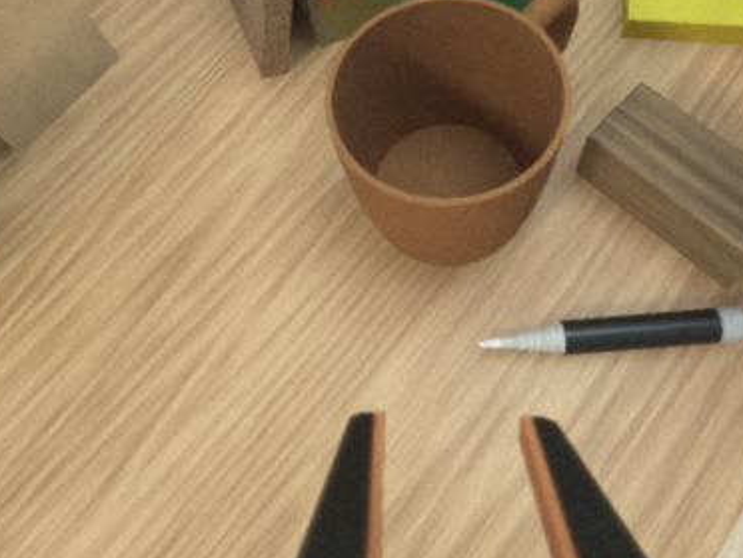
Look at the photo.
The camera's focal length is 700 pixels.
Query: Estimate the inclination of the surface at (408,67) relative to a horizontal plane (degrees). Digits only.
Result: 87
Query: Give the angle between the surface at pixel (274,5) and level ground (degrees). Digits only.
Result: 90
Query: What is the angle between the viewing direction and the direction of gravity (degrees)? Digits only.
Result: 19
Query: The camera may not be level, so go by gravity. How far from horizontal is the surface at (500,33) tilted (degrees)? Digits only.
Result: 89
